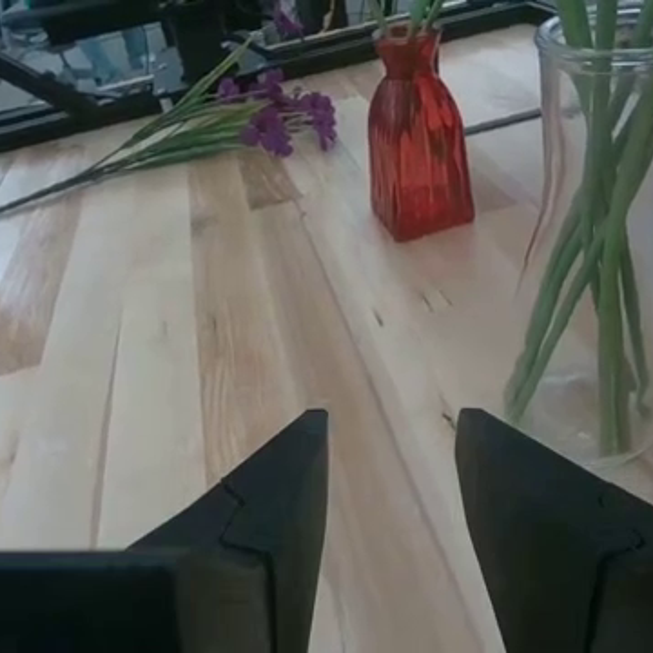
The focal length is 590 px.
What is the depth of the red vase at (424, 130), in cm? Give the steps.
Actual span ~ 5.3 cm
Edges: (369, 137), (461, 126)
Span in the image = sqrt((461 - 369)**2 + (137 - 126)**2) = 93 px
Distance = focal length * actual span / span in the image = 590 * 5.3 / 93 = 33.6 cm
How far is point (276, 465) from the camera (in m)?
0.08
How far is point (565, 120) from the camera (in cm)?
15.8
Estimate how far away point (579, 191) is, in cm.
16.9
